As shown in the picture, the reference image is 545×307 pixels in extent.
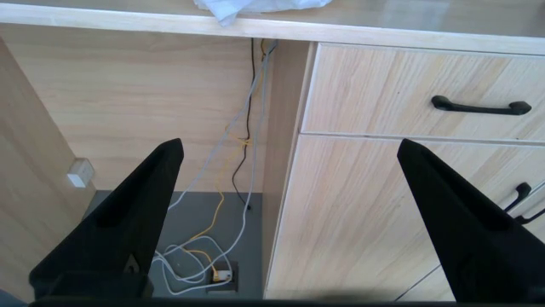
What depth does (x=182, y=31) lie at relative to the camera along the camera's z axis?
0.263 meters

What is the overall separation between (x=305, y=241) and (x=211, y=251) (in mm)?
589

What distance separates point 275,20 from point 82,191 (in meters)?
1.146

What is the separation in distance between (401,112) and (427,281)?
67.0cm

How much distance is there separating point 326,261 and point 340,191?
0.952 ft

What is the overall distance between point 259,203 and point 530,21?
1.038 meters

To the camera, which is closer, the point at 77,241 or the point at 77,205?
the point at 77,241

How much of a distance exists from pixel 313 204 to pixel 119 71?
2.311ft

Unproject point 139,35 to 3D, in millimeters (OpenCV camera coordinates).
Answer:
(-366, -340, 765)

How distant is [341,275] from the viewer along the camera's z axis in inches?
29.92

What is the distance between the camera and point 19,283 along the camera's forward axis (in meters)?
0.846

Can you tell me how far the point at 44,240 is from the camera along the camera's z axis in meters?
0.923

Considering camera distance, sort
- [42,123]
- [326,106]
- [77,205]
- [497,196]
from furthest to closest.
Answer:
[77,205], [42,123], [497,196], [326,106]

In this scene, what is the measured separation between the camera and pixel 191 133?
1010 millimetres

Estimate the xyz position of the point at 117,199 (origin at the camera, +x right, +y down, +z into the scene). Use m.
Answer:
(-0.048, 0.012, 0.087)

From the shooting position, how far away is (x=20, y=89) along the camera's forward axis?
0.811 m

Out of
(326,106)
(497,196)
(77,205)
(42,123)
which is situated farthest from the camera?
(77,205)

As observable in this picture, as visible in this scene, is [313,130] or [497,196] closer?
[313,130]

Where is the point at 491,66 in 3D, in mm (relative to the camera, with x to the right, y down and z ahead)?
(237, -105, 313)

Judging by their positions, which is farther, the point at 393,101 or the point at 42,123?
the point at 42,123

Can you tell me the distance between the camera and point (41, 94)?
2.861ft

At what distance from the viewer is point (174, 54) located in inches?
31.49

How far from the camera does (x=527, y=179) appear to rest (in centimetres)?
47.6
